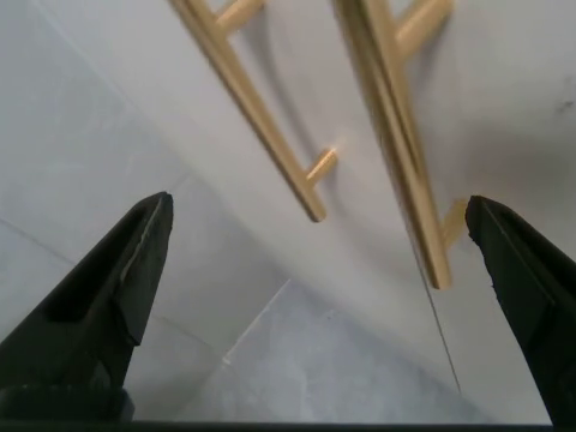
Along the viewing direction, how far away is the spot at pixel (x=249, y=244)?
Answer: The spot at pixel (x=249, y=244) sits about 725 mm away.
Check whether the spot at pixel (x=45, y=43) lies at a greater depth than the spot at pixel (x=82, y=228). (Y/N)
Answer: N
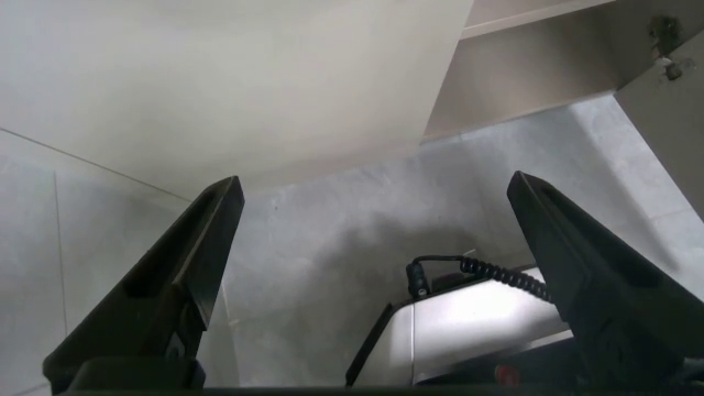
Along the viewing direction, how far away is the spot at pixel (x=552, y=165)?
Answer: The spot at pixel (x=552, y=165) sits about 735 mm away.
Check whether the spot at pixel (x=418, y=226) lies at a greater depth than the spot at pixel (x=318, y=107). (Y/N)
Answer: Y
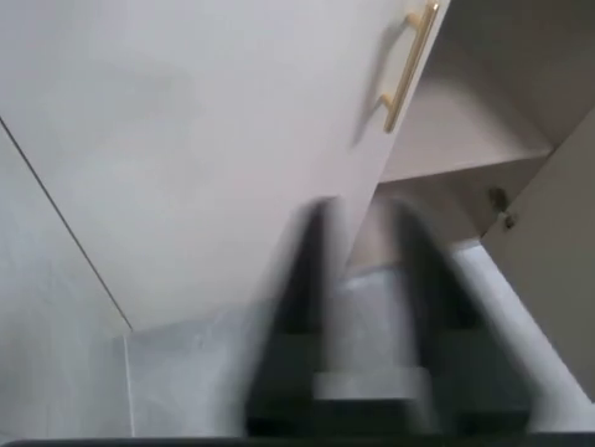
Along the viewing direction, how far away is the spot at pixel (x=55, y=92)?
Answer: The spot at pixel (x=55, y=92) sits about 325 mm away.
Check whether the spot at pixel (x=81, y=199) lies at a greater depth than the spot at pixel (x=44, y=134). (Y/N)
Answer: Y
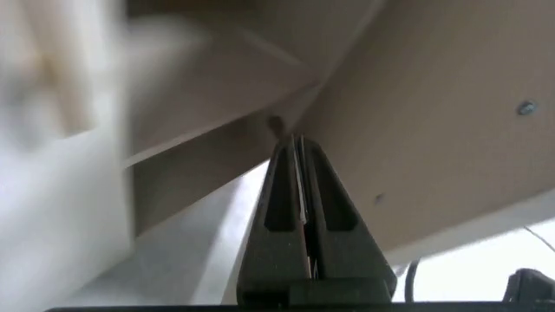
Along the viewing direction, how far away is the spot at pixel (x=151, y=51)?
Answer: The spot at pixel (x=151, y=51) sits about 417 mm away.
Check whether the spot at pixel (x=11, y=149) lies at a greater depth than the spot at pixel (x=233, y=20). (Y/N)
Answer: N
